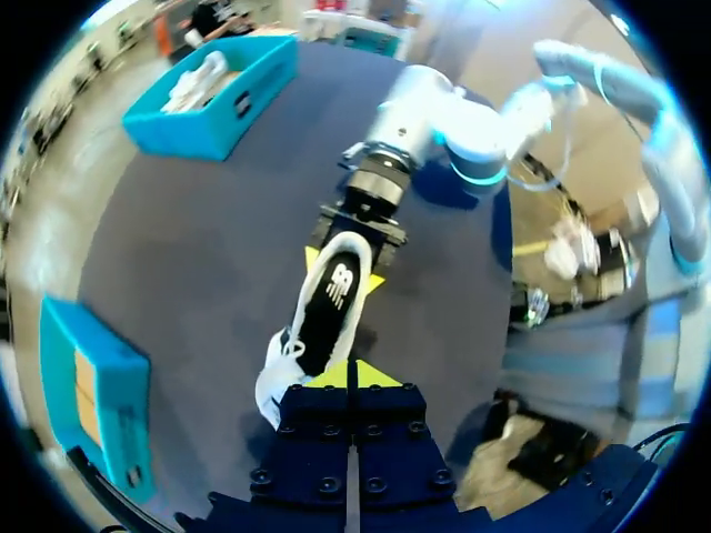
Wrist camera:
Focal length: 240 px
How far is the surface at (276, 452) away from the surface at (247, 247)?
Around 35.1 cm.
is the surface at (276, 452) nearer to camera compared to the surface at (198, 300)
Yes.
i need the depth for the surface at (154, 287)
Around 31.1 cm.
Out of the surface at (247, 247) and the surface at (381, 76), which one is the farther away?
The surface at (381, 76).
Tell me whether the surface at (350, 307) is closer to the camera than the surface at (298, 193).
Yes.
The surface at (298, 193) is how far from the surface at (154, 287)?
Around 31.9 cm.
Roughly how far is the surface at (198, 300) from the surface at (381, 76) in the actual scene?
Around 75.8 cm.
